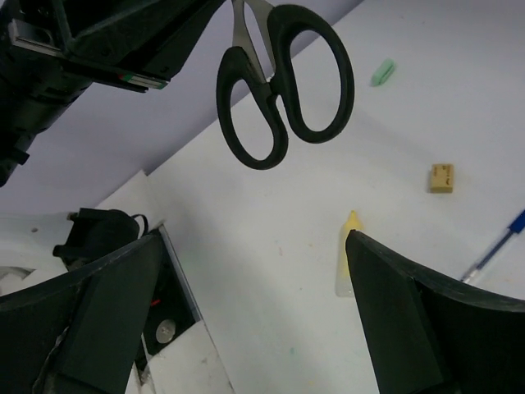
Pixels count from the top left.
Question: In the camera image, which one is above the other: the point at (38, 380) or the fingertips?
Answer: The fingertips

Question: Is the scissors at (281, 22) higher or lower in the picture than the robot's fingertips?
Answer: Higher

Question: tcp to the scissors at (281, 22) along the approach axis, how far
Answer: 0.040 meters

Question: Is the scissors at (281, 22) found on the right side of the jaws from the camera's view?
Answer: Yes

